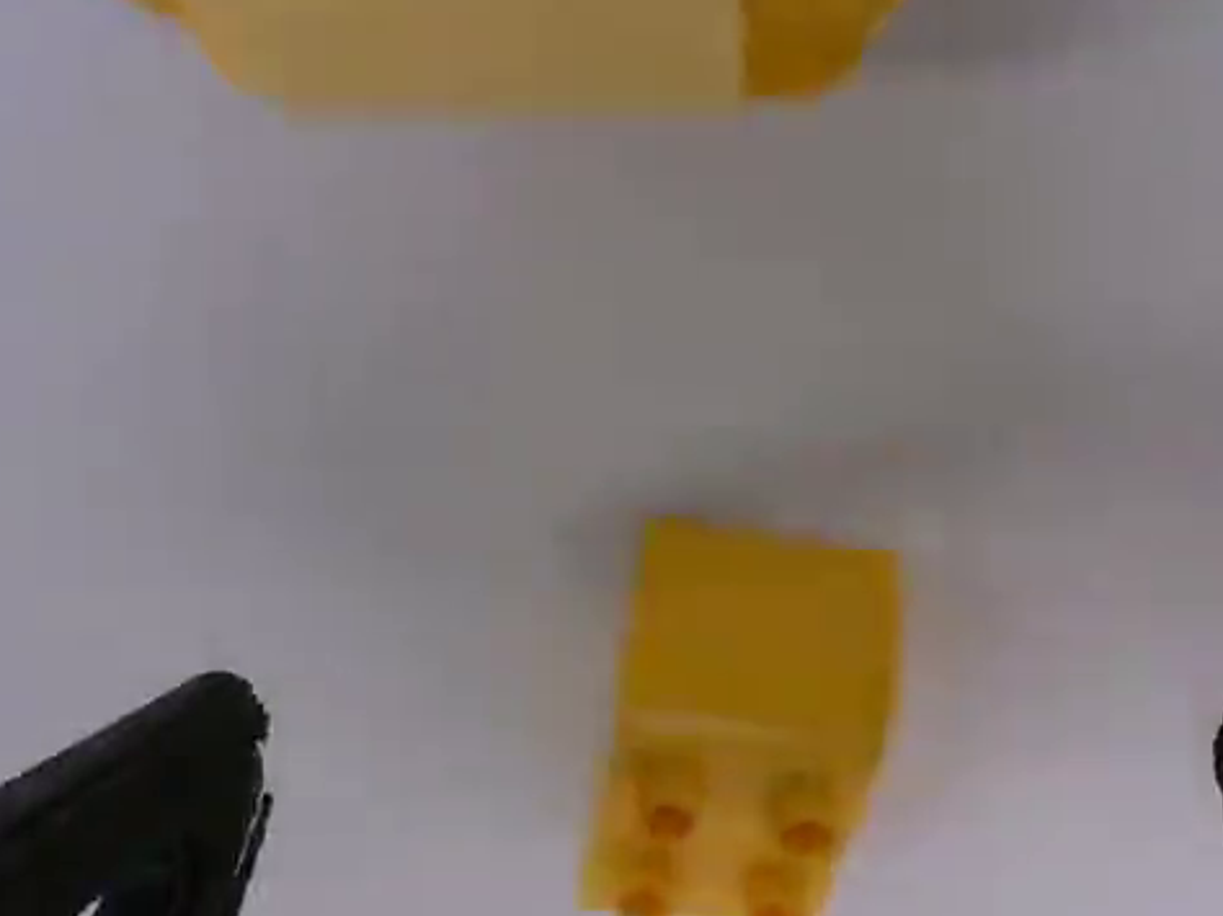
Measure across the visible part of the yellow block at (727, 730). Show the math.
True size ≈ 3.0 cm
Edges: (615, 711), (882, 757)
Size in the image = √((882 - 615)² + (757 - 711)²) = 271 px
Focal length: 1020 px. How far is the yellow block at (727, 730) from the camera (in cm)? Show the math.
Distance = focal length × true size / size in the image = 1020 × 3.0 / 271 = 11.3 cm
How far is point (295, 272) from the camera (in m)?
0.104
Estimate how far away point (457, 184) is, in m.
0.099
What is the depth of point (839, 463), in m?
0.116
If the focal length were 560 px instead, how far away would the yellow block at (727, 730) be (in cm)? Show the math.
Distance = focal length × true size / size in the image = 560 × 3.0 / 271 = 6.2 cm
